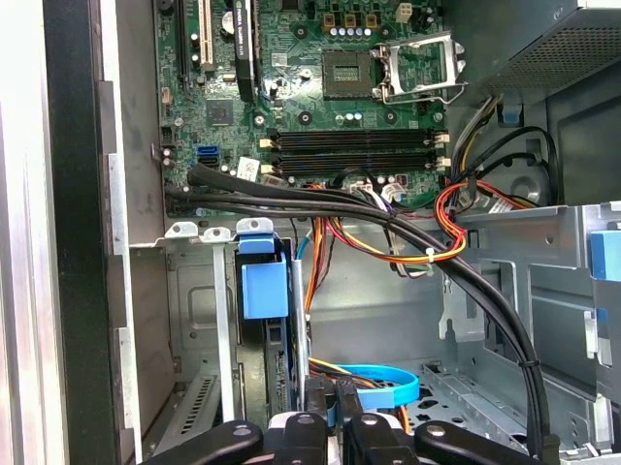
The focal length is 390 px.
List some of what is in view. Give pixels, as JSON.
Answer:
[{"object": "flat blue ribbon cable", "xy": [407, 389]}]

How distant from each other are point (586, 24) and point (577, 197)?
0.16m

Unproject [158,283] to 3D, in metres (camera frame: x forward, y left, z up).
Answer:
(0.301, 0.120, -0.037)

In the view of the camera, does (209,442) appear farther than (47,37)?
No

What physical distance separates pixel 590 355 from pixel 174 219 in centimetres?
29.5

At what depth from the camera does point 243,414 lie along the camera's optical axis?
188 millimetres

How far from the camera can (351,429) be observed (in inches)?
4.34

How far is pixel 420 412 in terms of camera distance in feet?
0.91

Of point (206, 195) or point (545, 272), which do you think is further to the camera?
point (206, 195)

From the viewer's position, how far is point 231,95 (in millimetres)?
322

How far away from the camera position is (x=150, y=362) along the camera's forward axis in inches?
10.15

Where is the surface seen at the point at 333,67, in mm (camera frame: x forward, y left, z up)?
(331, -20, 147)

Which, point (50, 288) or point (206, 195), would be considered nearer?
point (206, 195)

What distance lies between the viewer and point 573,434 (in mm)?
213

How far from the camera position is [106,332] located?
0.527ft

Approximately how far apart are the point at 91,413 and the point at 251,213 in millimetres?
140

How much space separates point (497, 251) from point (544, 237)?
0.167 ft

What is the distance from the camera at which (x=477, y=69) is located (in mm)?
301
